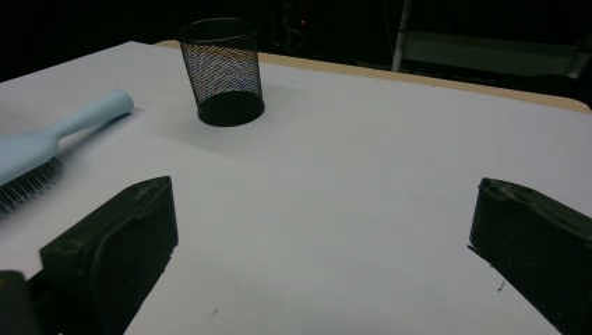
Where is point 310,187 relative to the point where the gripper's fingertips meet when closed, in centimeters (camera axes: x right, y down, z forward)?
(0.5, 1.2, 15.6)

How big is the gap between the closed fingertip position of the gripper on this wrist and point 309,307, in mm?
108

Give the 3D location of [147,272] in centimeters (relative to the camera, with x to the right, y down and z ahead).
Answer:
(-3.5, 2.5, 7.1)

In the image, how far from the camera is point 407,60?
1653mm

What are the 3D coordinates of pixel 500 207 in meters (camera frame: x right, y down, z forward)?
(0.050, 0.010, 0.074)

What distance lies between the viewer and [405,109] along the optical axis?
0.37 meters

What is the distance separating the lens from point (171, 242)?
0.262ft

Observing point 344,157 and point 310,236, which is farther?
point 344,157

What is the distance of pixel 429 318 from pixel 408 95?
29.8cm

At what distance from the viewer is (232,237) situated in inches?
8.97

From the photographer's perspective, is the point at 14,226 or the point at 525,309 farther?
the point at 14,226

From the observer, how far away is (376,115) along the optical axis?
1.193ft

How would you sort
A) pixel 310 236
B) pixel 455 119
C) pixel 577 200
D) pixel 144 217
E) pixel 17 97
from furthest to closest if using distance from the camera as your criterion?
pixel 17 97 > pixel 455 119 > pixel 577 200 > pixel 310 236 > pixel 144 217

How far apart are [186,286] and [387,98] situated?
32.3 centimetres

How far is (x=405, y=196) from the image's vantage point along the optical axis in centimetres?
25.8

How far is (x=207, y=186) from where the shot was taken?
27.4 cm

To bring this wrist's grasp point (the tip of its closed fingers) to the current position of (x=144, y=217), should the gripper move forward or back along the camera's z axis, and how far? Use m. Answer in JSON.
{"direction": "back", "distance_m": 0.045}

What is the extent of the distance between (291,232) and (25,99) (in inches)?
17.45

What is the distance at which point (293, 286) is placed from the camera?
19.6 centimetres

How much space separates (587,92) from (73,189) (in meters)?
1.21

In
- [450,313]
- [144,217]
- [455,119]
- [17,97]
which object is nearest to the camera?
[144,217]

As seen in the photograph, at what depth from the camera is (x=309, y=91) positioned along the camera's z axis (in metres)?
0.42

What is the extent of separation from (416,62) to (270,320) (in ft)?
5.89

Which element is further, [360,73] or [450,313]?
[360,73]

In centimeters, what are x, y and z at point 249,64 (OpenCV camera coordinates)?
(-4.9, -10.9, 32.5)

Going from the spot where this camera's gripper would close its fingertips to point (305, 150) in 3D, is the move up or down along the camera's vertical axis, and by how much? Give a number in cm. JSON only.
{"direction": "up", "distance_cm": 2.4}
